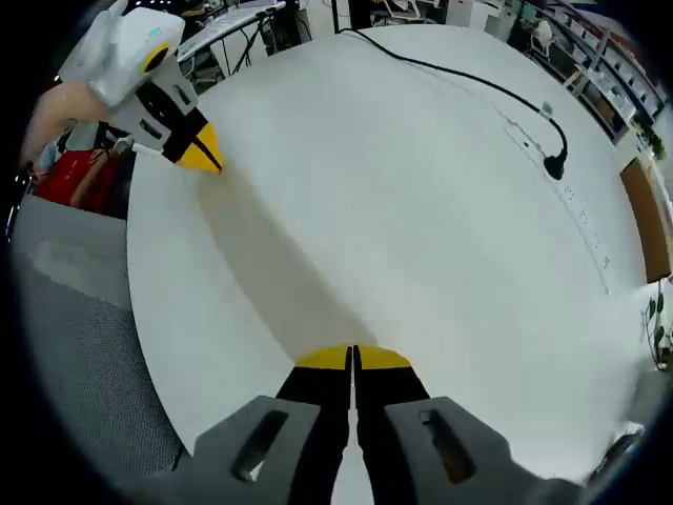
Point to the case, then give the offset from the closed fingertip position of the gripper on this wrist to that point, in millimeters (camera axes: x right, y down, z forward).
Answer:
[279, 268], offset (-74, -35, 66)

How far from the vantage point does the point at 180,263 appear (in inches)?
8.13

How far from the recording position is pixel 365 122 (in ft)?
0.812

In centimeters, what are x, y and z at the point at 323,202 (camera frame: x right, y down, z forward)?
(-2.4, -4.3, 21.3)

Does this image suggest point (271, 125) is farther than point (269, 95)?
No

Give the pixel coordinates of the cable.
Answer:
(551, 165)

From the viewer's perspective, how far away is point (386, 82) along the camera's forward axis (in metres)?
0.282

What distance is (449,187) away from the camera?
207 mm

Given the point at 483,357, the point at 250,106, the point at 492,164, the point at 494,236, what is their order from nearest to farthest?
the point at 483,357 < the point at 494,236 < the point at 492,164 < the point at 250,106

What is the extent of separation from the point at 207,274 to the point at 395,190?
8.32 inches

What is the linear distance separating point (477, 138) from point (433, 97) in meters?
0.099

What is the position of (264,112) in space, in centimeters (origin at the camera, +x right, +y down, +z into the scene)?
(-13.0, -20.8, 28.1)

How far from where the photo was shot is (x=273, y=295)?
186mm

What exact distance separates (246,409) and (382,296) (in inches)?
5.62

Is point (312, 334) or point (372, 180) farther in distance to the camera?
point (372, 180)

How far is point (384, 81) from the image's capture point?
283 millimetres

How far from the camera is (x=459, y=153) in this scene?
0.221m

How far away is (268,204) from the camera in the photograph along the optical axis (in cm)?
21.9

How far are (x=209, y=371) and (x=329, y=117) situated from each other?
0.330 meters
